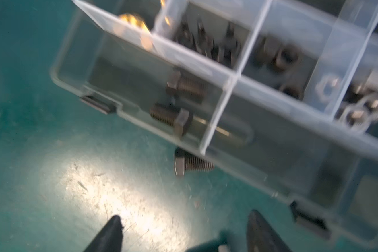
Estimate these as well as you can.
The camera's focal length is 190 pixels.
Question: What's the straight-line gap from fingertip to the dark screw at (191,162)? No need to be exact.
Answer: 10 cm

